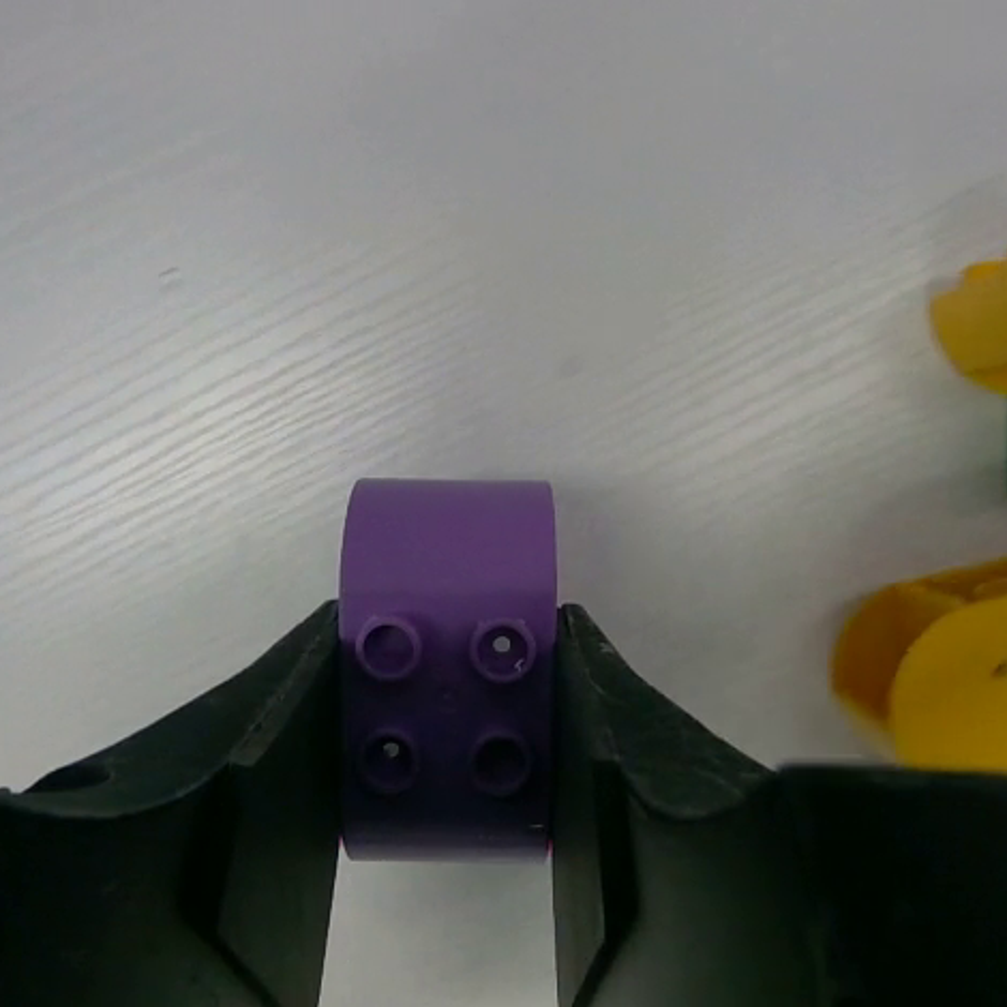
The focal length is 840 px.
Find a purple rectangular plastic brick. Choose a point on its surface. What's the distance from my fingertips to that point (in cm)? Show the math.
Where the fingertips would meet: at (444, 623), depth ~ 14.9 cm
Purple rectangular plastic brick: at (448, 562), depth ~ 12.4 cm
Forward = object depth - fingertip depth = 12.4 - 14.9 = -2.5 cm
Right of the fingertips ~ 0.2 cm
Down from the fingertips ~ -1.2 cm
Straight-line distance = sqrt(forward**2 + right**2 + down**2) = sqrt((-2.5)**2 + 0.2**2 + (-1.2)**2) = 2.8 cm
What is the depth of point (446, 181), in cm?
16.1
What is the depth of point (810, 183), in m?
0.156
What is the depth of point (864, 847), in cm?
3.2
